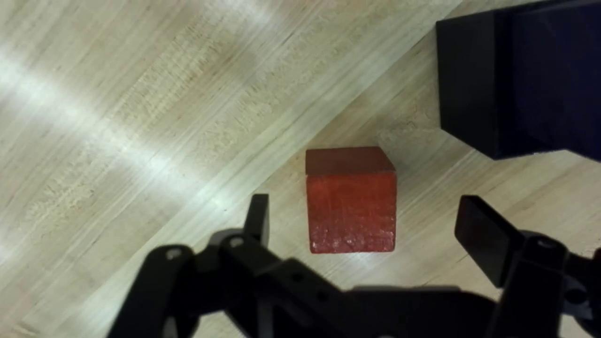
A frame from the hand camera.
the red cube grip opening:
4.9 cm
